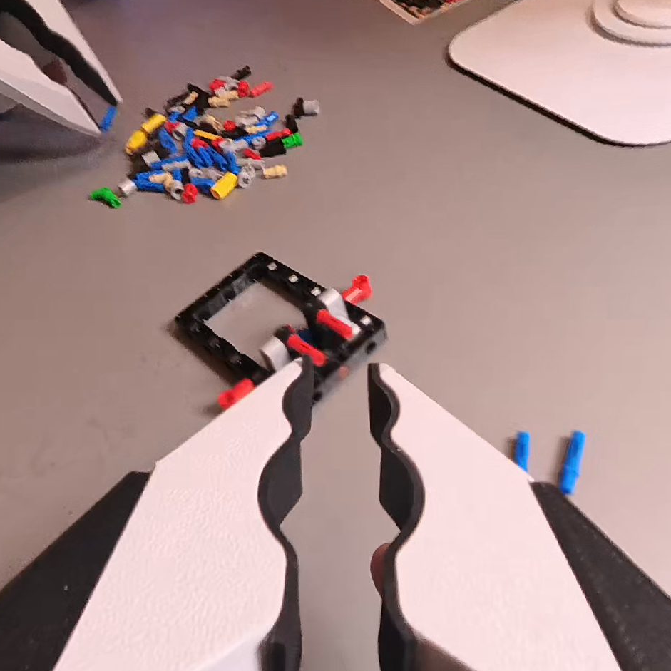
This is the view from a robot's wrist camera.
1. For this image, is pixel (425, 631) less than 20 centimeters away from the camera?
yes
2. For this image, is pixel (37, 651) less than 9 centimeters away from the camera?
yes
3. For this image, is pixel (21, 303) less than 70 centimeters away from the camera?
yes
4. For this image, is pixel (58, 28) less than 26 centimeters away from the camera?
no
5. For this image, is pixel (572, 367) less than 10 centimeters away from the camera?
no
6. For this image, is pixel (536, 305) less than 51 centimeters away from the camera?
yes
